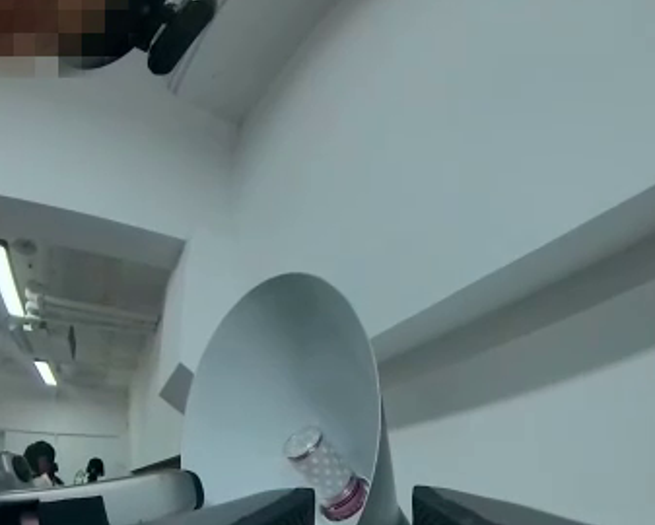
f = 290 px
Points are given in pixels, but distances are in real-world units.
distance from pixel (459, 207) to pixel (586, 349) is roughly 30.5 cm
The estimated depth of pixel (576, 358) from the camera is 35.0 cm.
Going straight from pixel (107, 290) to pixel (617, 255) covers 385.5 cm.
